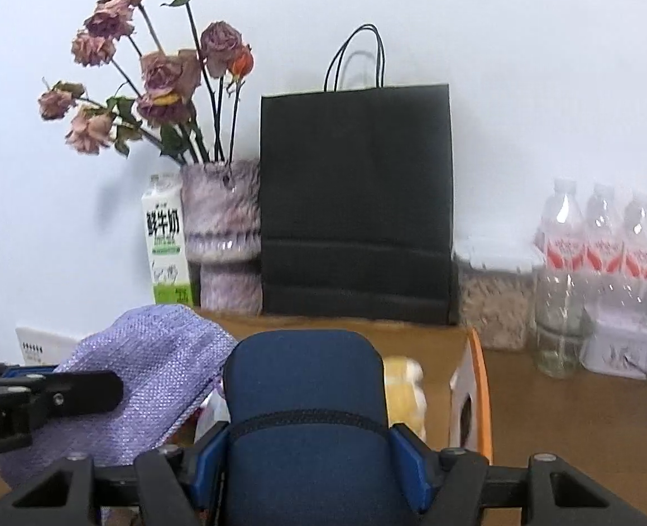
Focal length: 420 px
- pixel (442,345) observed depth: 400 mm
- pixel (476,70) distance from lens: 526 mm
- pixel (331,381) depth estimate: 141 mm
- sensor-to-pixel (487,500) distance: 78 mm
